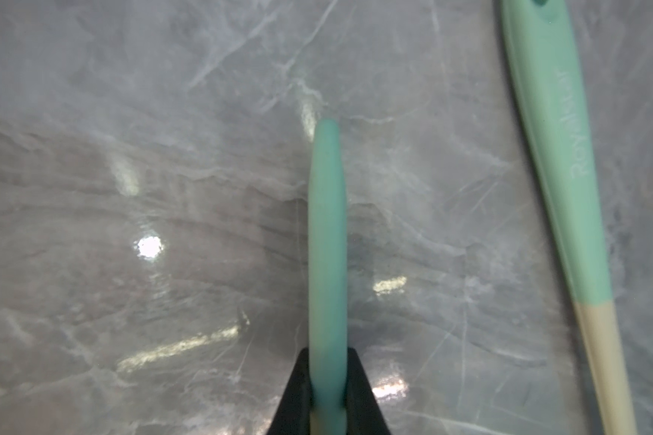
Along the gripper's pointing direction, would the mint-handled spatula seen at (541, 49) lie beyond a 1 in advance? Yes
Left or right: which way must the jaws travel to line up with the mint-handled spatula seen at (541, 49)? right
